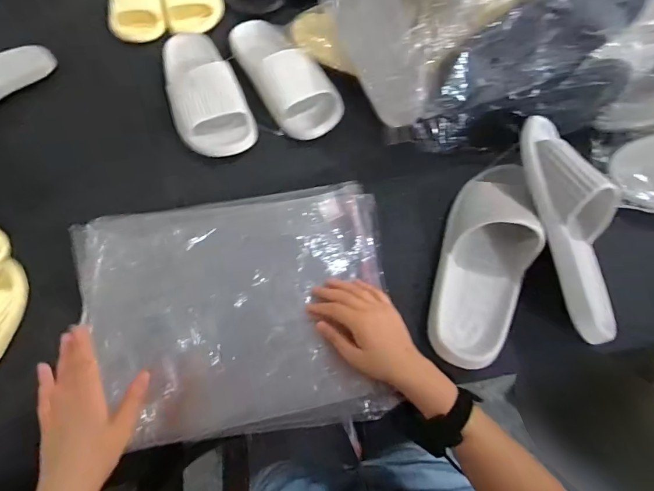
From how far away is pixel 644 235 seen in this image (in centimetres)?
86.0

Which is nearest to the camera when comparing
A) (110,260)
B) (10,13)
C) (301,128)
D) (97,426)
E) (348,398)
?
(97,426)

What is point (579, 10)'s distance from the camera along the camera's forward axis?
446mm

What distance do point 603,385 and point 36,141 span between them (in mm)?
1210

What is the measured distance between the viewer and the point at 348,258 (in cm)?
52.1

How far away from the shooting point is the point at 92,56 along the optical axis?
79.6 centimetres

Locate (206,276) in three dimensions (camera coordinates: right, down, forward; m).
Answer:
(-0.156, 0.040, 0.496)

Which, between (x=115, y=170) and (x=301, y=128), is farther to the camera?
(x=115, y=170)

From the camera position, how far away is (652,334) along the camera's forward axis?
983 mm

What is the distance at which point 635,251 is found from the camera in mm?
904

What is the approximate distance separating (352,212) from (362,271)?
0.085m

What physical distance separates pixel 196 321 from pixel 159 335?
5.0 cm

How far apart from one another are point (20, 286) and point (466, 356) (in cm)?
59.2

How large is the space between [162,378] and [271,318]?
0.149m

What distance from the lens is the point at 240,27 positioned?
2.256 ft

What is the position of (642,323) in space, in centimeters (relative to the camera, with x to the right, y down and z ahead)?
(82.6, 20.3, 99.7)

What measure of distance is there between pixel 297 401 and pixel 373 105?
44.3 cm

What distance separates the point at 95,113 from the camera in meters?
0.838

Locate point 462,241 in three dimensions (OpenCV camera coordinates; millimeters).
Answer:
(178, -6, 503)

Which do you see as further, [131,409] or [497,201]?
[497,201]

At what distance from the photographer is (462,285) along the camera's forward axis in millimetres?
485

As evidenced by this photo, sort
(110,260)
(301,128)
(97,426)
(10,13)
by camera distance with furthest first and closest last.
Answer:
(10,13), (301,128), (110,260), (97,426)
